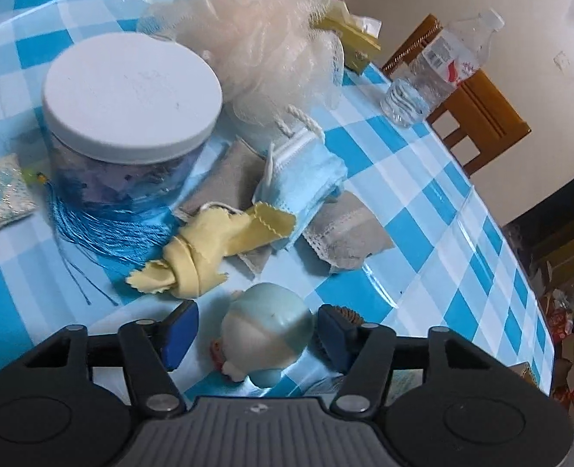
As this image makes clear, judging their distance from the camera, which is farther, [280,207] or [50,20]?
[50,20]

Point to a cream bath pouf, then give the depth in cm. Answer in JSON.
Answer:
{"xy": [266, 36], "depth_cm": 17.1}

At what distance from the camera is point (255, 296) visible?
142 mm

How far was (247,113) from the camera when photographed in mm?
203

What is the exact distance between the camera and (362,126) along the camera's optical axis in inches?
14.42

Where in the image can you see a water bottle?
(444, 62)

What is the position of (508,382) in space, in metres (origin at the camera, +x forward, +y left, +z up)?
(0.056, -0.053, -0.034)

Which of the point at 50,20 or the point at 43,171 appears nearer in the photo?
the point at 43,171

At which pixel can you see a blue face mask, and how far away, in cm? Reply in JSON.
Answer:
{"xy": [305, 180], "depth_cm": 19.7}

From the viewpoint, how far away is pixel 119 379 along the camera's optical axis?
127 millimetres

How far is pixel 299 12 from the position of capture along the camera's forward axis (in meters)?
0.182

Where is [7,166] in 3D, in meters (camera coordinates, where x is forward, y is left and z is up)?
(0.131, 0.160, 0.040)

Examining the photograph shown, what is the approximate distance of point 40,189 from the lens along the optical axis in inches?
6.02

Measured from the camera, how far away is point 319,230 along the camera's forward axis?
0.744ft

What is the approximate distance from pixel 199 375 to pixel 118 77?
163 mm

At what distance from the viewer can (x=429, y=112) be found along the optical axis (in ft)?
1.321

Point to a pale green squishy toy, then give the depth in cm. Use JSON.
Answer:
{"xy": [270, 334], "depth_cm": 13.3}

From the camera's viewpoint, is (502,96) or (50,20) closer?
(50,20)

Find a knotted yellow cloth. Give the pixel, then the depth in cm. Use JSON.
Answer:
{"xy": [205, 253], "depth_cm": 16.6}

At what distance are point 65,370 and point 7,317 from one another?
0.363 feet

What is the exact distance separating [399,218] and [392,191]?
0.033 m

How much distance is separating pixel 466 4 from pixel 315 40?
186.9 cm
